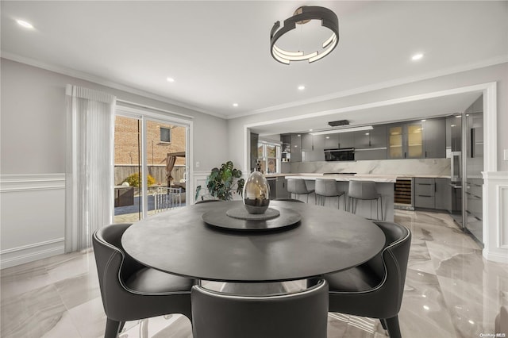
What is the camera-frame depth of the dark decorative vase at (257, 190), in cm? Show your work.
Edges: (255, 171), (256, 214)
True size across the view ≈ 29.8 cm
Apparent size = √((256 - 255)² + (214 - 171)²) = 43 px
Focal length ≈ 210 px
Distance from the camera = focal length × true size / apparent size = 210 × 29.8 / 43 = 145.5 cm
